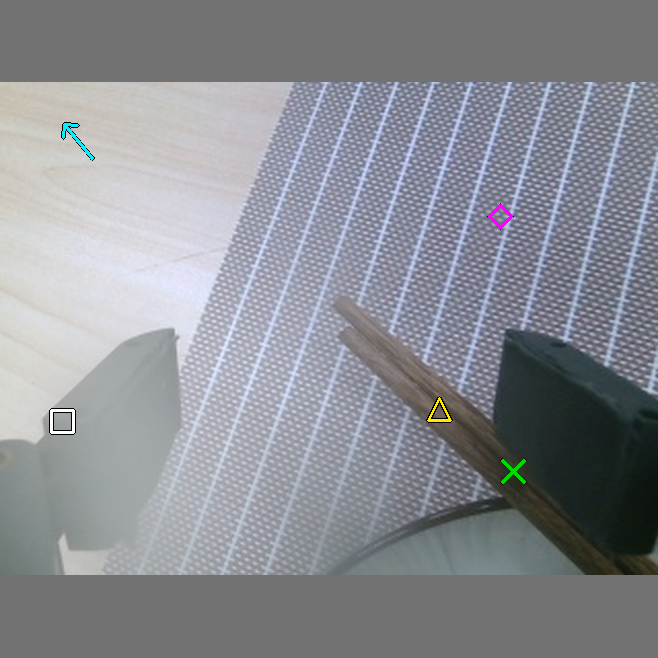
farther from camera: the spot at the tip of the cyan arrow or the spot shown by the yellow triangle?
That's the spot at the tip of the cyan arrow.

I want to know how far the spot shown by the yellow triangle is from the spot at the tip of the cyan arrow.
Approximately 18.2 cm.

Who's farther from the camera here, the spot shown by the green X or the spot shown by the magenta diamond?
It's the spot shown by the magenta diamond.

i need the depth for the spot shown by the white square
About 6.1 cm.

